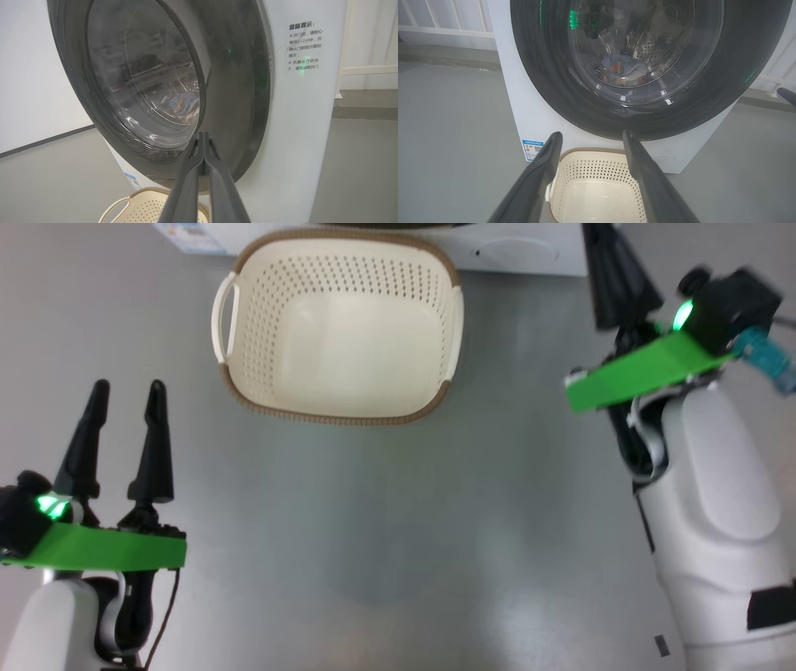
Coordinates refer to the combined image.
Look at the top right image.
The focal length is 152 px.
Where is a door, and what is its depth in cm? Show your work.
Pixel: (547, 78)
Edges: (525, 70), (761, 70)
Size in pixels = 761 - 525 = 236 px
Actual size ≈ 45.5 cm
Distance = focal length × actual size / size in pixels = 152 × 45.5 / 236 = 29.3 cm
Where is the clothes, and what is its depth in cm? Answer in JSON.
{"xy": [622, 69], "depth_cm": 43.6}
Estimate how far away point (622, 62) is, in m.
0.42
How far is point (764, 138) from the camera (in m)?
0.84
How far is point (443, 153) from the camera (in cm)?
51.3
